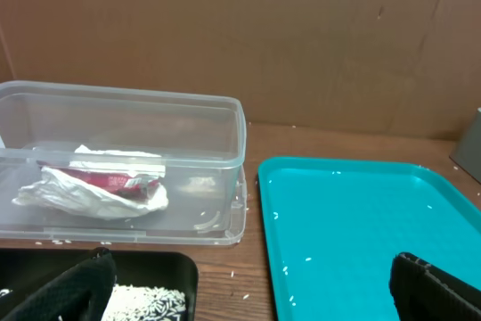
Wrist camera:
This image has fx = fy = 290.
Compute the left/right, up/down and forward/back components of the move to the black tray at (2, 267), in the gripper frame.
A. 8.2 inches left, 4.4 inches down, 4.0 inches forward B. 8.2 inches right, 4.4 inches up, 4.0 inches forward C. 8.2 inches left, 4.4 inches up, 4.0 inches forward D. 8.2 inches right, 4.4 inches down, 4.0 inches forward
A
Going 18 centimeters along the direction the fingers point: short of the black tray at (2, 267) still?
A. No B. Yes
A
